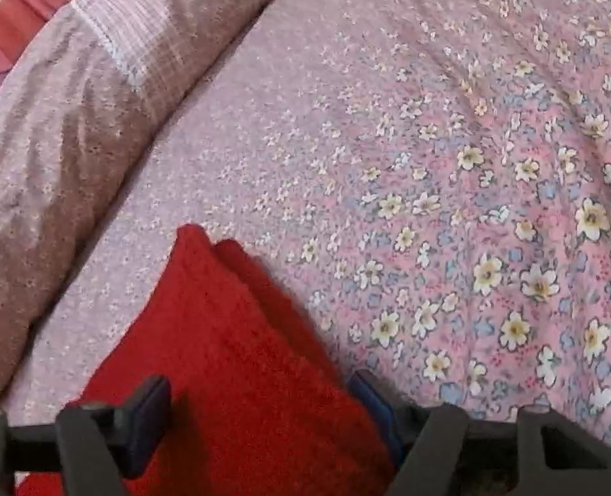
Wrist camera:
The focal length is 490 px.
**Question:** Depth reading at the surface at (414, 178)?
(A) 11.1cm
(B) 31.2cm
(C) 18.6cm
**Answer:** (C)

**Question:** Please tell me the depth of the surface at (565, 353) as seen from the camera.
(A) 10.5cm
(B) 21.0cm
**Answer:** (A)

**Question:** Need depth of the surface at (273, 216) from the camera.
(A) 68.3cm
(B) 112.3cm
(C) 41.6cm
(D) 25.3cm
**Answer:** (D)

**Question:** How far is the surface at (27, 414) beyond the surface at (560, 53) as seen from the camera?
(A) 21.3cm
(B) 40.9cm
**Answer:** (A)

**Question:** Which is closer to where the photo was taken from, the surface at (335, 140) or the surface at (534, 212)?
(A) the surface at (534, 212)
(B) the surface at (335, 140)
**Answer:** (A)

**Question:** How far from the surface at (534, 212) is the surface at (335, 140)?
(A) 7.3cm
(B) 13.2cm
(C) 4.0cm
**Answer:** (B)

